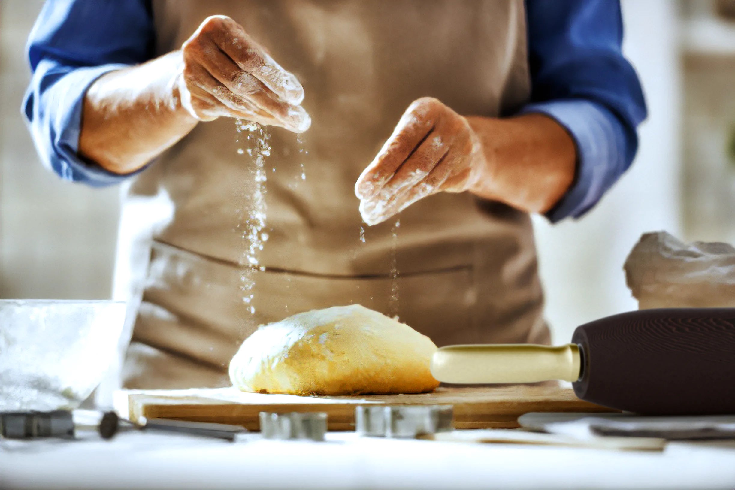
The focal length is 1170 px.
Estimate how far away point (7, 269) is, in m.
1.47
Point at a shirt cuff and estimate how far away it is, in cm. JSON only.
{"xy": [73, 128], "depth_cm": 137.3}
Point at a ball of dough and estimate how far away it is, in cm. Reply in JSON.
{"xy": [335, 355], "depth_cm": 117.0}
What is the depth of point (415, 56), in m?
1.46
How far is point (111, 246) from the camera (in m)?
1.49
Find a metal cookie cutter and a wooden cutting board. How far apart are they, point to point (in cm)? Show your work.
Metal cookie cutter: at (403, 420), depth ≈ 95.8 cm
Wooden cutting board: at (342, 407), depth ≈ 106.5 cm
Gap in the image plane ≈ 5.2 cm
Depth gap = 106.5 − 95.8 = 10.7 cm
Straight-line distance = √(gap in the image plane² + depth gap²) = √(5.2² + 10.7²) = 11.9 cm
